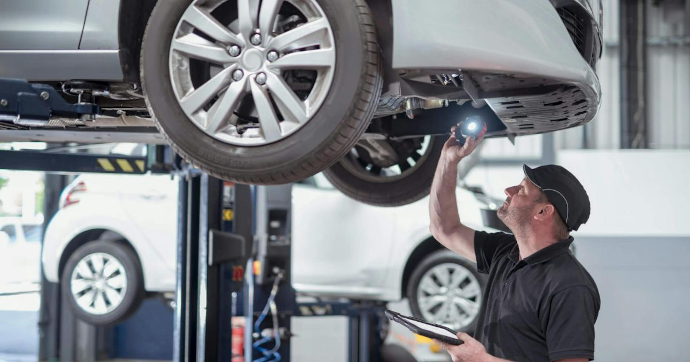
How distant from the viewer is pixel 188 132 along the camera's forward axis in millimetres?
1740

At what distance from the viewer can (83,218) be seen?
5250 mm

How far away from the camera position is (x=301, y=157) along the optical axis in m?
1.67

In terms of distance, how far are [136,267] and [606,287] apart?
4.28 m

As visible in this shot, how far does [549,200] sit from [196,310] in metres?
1.81

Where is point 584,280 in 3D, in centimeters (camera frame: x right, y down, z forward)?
(65, 27, 185)

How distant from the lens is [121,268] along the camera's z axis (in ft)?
17.0

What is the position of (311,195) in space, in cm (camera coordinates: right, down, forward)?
(-25, 11, 515)

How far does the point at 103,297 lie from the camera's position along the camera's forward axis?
523 cm

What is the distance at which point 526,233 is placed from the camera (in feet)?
6.64

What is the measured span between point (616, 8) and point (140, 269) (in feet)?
20.4

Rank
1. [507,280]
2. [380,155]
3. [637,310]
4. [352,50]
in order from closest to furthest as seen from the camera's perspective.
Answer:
1. [352,50]
2. [507,280]
3. [380,155]
4. [637,310]

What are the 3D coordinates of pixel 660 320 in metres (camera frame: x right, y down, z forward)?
(2.92, 1.29, 6.30)

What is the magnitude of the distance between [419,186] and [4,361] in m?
5.26

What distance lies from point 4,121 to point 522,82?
1.51 meters

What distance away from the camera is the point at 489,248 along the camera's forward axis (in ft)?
7.62

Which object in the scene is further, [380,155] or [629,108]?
[629,108]

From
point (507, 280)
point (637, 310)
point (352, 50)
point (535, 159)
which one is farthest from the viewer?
point (535, 159)

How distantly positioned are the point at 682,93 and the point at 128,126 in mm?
7296

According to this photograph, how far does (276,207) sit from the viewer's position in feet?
14.4

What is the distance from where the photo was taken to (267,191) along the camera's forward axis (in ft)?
14.4

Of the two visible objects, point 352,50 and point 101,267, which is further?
point 101,267

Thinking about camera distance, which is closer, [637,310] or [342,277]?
[342,277]
